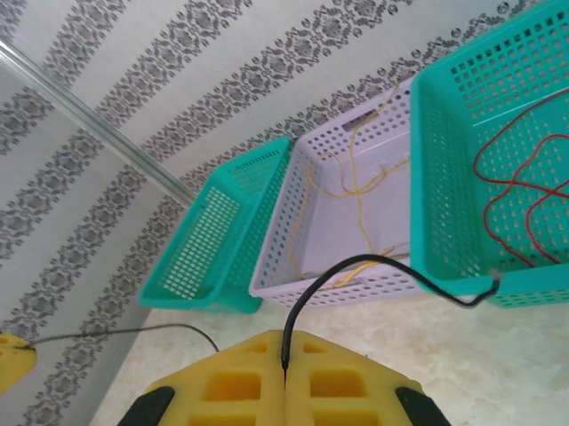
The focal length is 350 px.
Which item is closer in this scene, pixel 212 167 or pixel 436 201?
pixel 436 201

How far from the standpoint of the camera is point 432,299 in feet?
1.251

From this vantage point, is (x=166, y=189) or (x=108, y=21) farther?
(x=166, y=189)

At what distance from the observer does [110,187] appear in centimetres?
89.2

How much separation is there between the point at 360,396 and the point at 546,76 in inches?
20.43

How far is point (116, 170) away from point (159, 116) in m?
0.208

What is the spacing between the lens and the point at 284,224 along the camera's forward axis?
0.561 m

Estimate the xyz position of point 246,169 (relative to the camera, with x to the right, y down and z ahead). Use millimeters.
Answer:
(-83, -104, 762)

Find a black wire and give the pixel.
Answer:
(365, 257)

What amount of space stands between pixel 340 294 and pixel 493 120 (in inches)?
12.49

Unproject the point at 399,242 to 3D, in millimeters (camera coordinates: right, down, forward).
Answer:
(150, 34, 456)

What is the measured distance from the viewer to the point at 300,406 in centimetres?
5.8

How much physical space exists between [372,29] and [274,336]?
21.95 inches

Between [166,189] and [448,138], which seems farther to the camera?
[166,189]

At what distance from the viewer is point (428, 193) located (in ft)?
1.136

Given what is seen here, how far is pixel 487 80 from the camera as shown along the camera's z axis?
45.2 cm

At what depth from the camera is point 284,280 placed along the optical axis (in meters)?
0.523

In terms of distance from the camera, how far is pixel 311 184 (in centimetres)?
65.2
